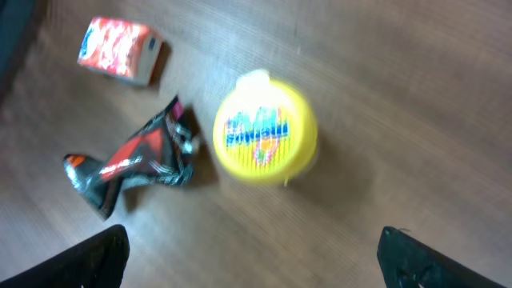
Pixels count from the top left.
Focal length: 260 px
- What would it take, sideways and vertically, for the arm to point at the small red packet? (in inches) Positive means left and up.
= 5, 2
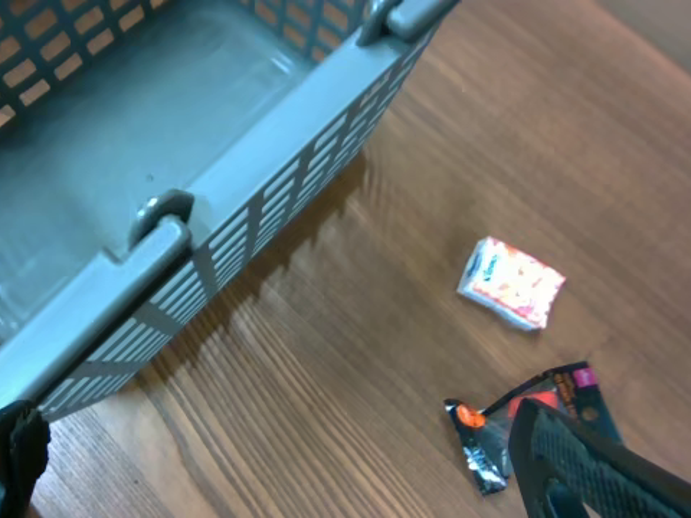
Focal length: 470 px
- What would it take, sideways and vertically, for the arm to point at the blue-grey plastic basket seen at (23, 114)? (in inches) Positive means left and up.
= 9, 0
